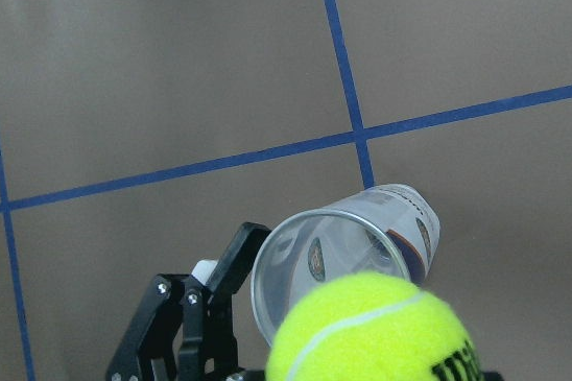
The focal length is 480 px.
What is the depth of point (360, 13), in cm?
42.8
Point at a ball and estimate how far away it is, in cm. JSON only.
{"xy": [373, 330], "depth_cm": 12.9}
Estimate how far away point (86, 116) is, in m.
0.496
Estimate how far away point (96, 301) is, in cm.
49.0
